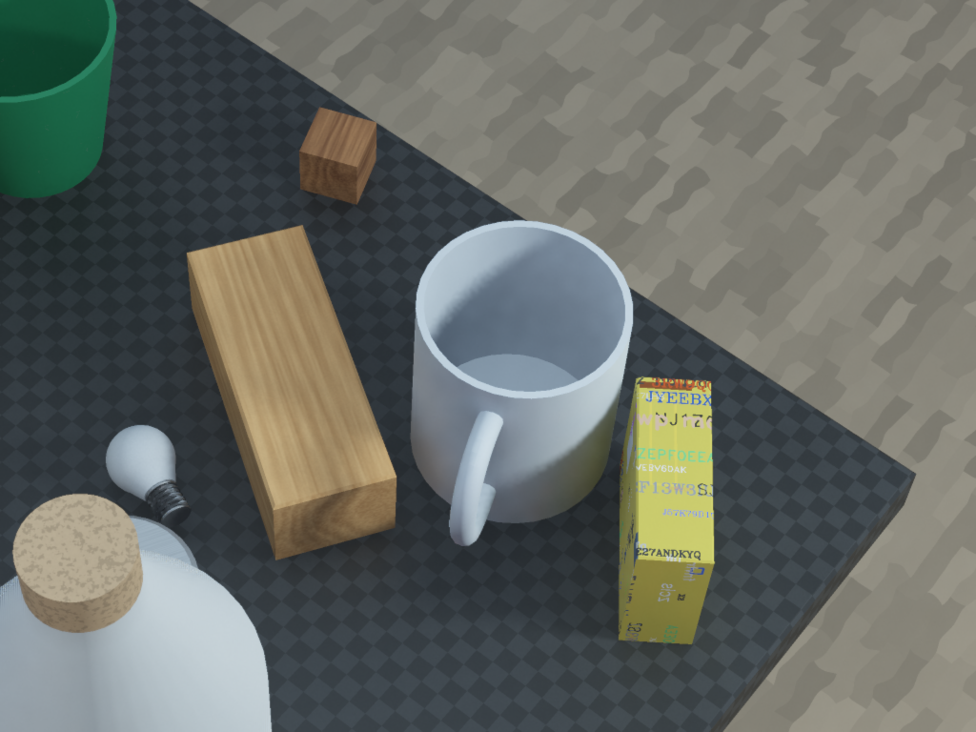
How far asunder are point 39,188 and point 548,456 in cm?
27.1

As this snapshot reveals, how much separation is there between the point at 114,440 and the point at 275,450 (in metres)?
0.069

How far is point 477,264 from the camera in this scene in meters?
0.898

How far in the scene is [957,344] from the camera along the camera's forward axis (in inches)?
75.49

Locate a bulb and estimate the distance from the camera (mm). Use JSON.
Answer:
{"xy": [148, 472], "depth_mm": 895}

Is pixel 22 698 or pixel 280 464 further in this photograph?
pixel 280 464

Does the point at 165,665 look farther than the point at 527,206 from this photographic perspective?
No

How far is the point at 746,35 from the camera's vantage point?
210.1 cm

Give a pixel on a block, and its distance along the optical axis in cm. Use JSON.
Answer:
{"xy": [292, 393], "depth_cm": 89.6}

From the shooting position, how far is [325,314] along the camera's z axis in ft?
3.013

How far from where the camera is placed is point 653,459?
858mm

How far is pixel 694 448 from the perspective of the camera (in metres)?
0.862

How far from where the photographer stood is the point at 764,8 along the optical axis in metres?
2.122

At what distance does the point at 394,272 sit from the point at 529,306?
82mm

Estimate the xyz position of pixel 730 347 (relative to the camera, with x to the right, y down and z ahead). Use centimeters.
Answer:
(20.4, -1.6, 190.4)

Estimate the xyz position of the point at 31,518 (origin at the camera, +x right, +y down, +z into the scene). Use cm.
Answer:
(-11.1, 3.7, 55.2)

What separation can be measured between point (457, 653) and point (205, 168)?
26.3 cm

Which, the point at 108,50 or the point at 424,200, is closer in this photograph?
the point at 108,50

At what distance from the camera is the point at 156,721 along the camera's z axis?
1.895 ft
